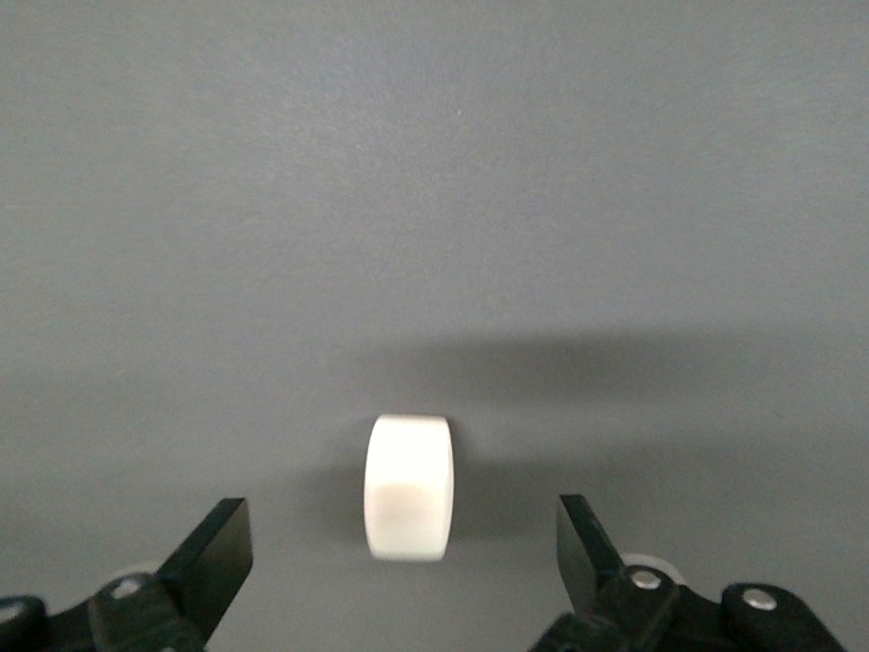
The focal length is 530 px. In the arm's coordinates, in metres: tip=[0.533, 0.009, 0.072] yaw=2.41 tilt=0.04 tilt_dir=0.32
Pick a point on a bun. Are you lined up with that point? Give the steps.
Bun: pixel (408, 469)
Going straight down, the gripper lands at: (416, 466)
Gap right in the picture ≈ -0.003 m
Gap up in the picture ≈ -0.001 m
Picture right, in the arm's axes = (cos(yaw), sin(yaw)) = (cos(2.41), sin(2.41)) = (-0.744, 0.668)
Picture up, in the arm's axes = (-sin(yaw), cos(yaw)) = (-0.668, -0.744)
Move = gap right · picture right + gap up · picture up = -0.003 · (-0.744, 0.668) + (-0.001) · (-0.668, -0.744) = (0.003, -0.001) m
Goal = tip + move = (0.533, 0.009) + (0.003, -0.001) = (0.536, 0.008) m
Distance to move = √(0.003² + (-0.001)²) = 0.003 m
Lined up (within 0.02 m)? 0.003 < 0.02, so yes
